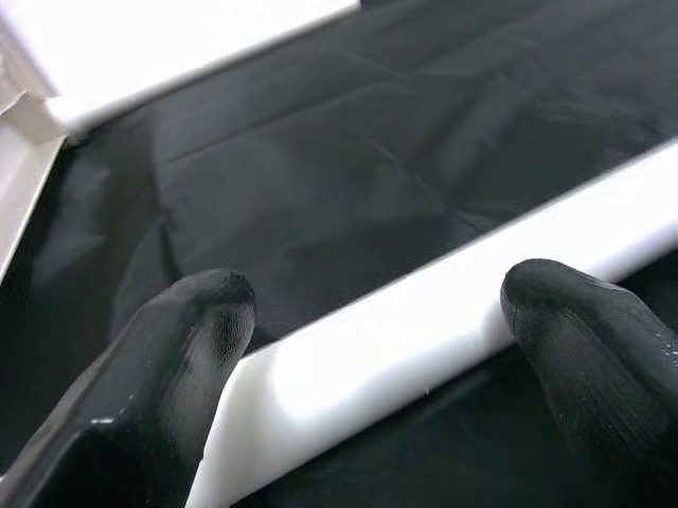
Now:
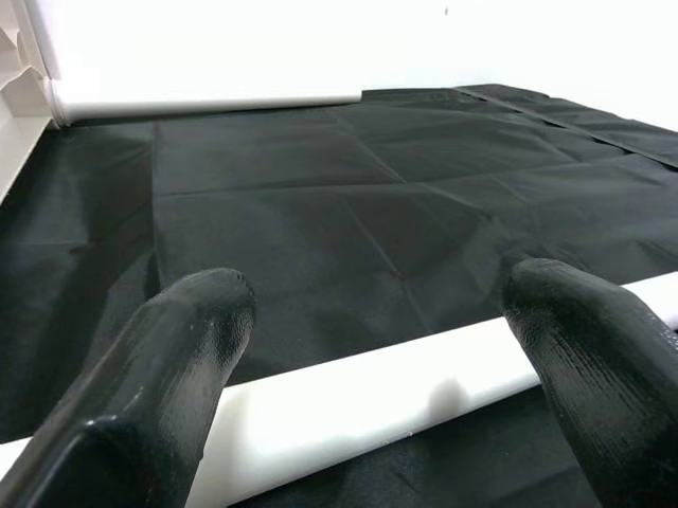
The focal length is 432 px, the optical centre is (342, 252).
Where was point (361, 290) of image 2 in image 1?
[364, 190]
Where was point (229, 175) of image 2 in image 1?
[225, 128]
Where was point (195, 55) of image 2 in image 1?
[170, 27]
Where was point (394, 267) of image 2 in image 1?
[396, 158]
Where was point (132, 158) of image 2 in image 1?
[138, 145]
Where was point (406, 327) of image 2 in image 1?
[414, 211]
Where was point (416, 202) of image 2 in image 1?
[415, 89]
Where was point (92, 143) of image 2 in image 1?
[102, 145]
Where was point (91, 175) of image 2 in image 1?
[105, 172]
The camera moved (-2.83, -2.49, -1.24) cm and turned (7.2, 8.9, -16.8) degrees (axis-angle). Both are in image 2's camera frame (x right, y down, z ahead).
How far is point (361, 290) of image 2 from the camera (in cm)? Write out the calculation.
Match in image 1: (364, 190)
Lens distortion: small
Corrected for the turn = (364, 190) rotated by (-7.2, -8.9, 16.8) degrees = (307, 243)
Disparity in x = 307 - 361 = -54 px
Pixels from centre = 307 - 342 = -35 px
Depth = (focal length · move right - pixels from centre · move ahead) / disparity = (432 · (-2.83) - (-35) · (-1.24)) / (-54) = (-1222.56 - 43.4) / (-54) = -1265.96 / (-54) = 23.4 cm
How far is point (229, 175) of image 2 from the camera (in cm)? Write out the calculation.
Match in image 1: (225, 128)
Lens distortion: small
Corrected for the turn = (225, 128) rotated by (-7.2, -8.9, 16.8) degrees = (190, 141)
Disparity in x = 190 - 229 = -39 px
Pixels from centre = 190 - 342 = -152 px
Depth = (focal length · move right - pixels from centre · move ahead) / disparity = (432 · (-2.83) - (-152) · (-1.24)) / (-39) = (-1222.56 - 188.48) / (-39) = -1411.04 / (-39) = 36.2 cm
